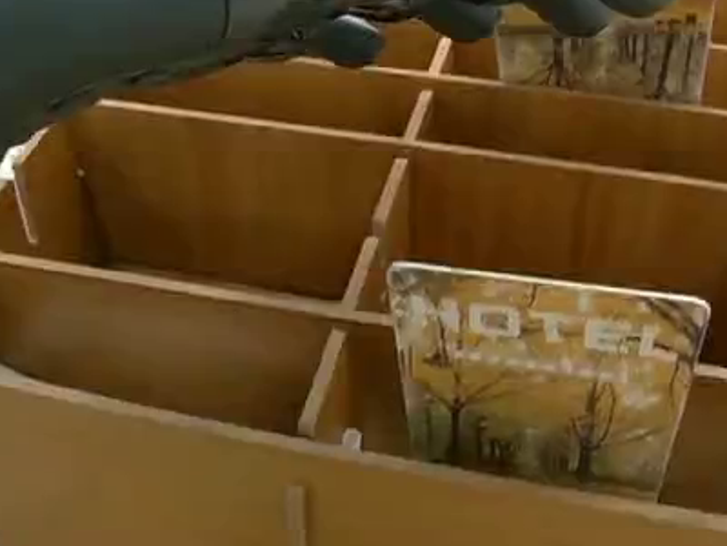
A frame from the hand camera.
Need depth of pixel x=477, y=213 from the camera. about 19.8cm
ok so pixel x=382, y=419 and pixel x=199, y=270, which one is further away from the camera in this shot pixel x=199, y=270
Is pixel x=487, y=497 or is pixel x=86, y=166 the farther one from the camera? pixel x=86, y=166
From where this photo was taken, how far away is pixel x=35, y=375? about 21.1cm
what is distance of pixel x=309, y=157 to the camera about 20.7cm
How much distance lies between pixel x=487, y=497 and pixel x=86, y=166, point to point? about 15.1cm
